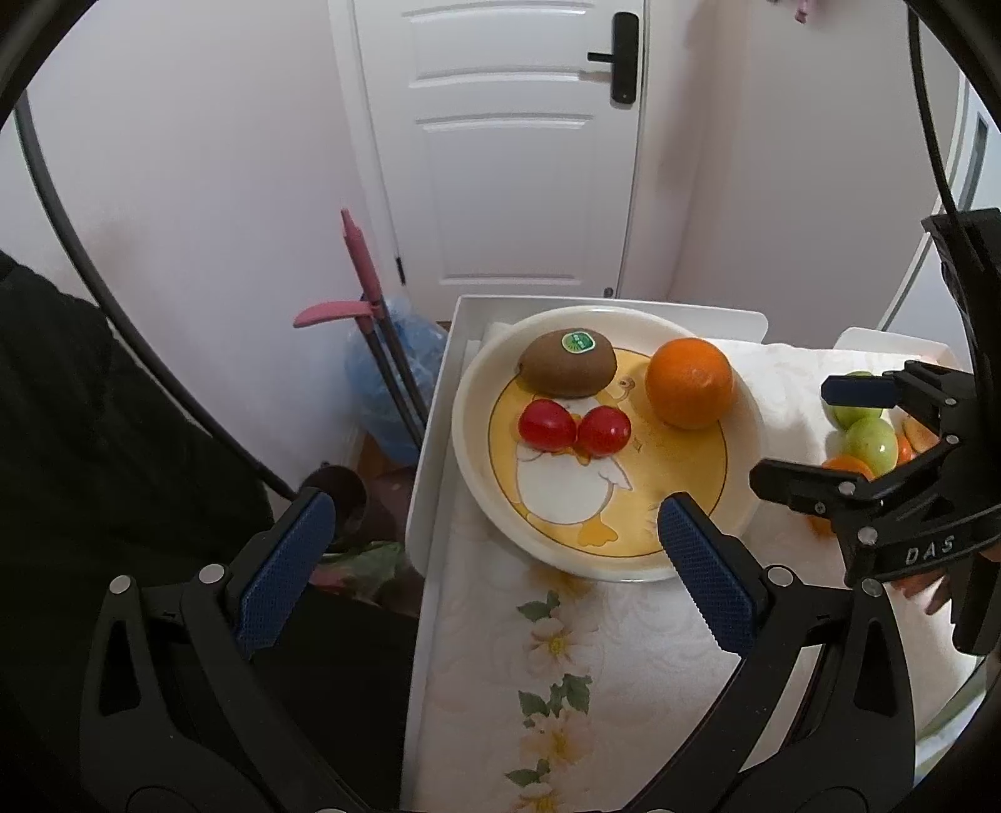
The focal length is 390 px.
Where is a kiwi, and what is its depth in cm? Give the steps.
Location: (571, 363)
Edge pixels: (518, 362), (617, 362)
Size in the image = 617 - 518 = 99 px
True size ≈ 6.4 cm
Depth = focal length * true size / size in the image = 390 * 6.4 / 99 = 25.2 cm
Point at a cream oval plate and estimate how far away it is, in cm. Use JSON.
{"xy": [582, 515], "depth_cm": 20.3}
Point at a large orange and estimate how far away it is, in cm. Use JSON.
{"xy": [689, 379], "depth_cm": 21.0}
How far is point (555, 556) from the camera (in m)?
0.16
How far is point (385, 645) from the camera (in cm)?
28.4
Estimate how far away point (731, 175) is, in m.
0.70
